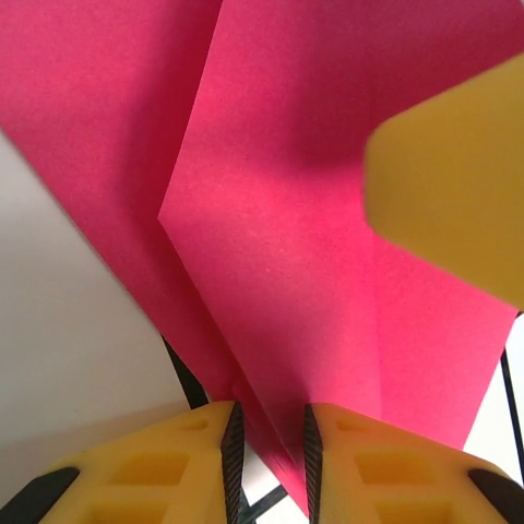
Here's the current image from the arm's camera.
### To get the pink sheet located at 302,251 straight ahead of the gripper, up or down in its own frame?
It's up in the gripper's frame.

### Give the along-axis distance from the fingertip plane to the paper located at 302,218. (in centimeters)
Roughly 1.0 centimeters.

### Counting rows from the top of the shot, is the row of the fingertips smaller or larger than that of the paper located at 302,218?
The row number is larger for the fingertips.

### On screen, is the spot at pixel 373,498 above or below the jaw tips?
In the image, the spot at pixel 373,498 is below the jaw tips.

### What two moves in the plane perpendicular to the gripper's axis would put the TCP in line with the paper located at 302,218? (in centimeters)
Move 0.5 centimeters to the right and 4.3 centimeters up.

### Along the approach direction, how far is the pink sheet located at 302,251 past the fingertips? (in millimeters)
8 millimeters along the approach axis.

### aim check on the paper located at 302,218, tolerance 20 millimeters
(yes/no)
No.

